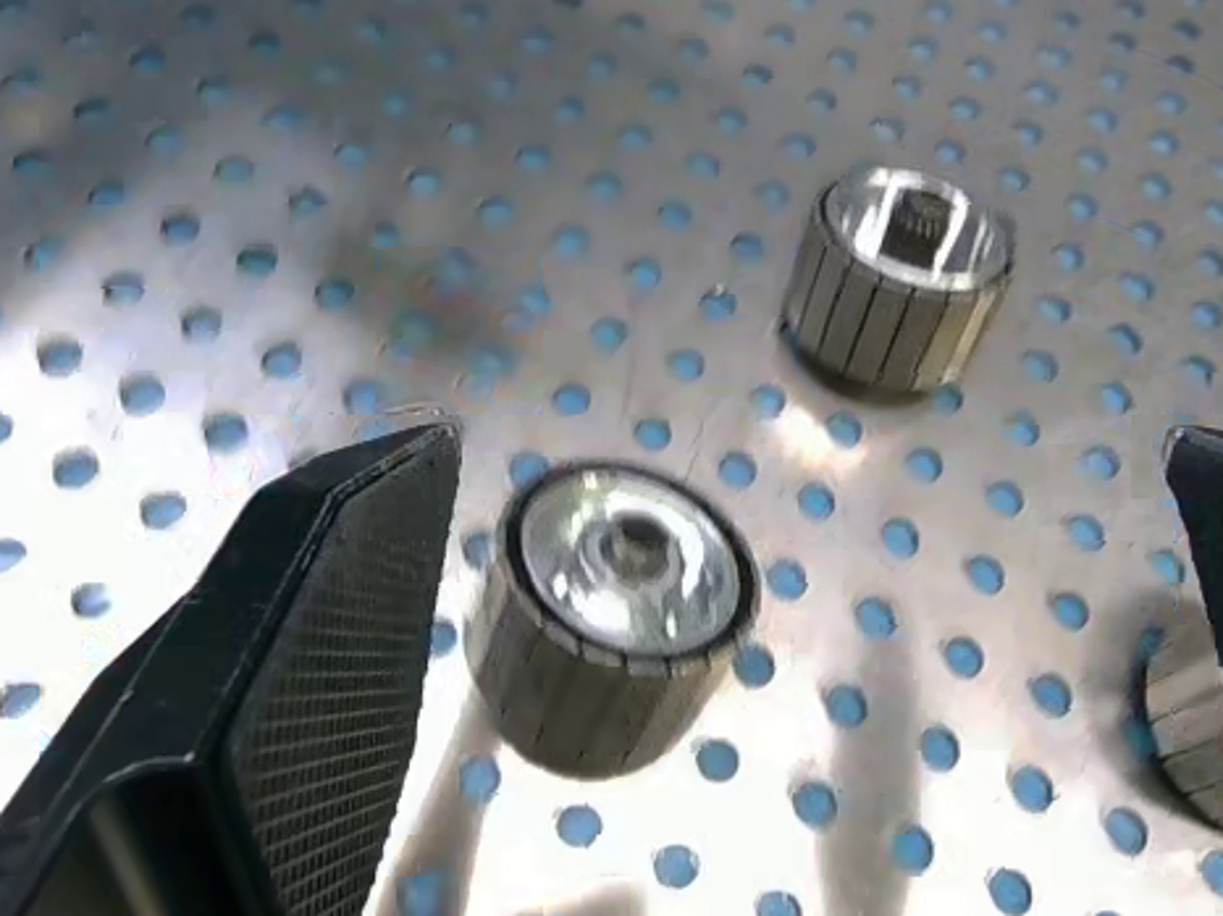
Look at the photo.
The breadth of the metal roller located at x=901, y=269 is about 34 millimeters.
